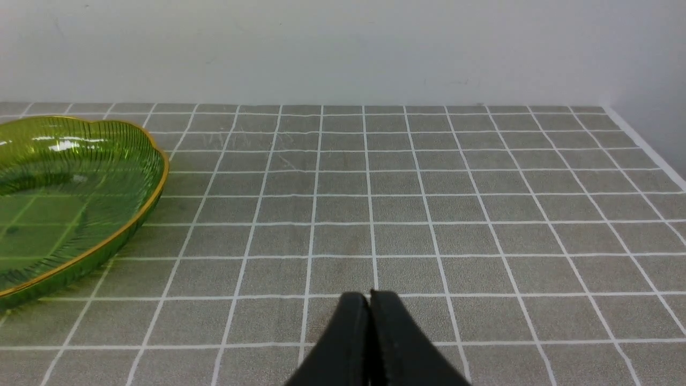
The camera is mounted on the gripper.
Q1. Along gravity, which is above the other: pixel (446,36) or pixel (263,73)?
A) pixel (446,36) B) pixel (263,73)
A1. A

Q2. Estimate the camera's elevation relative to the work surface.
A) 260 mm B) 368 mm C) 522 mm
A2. A

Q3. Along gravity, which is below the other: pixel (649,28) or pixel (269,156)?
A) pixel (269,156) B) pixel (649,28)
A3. A

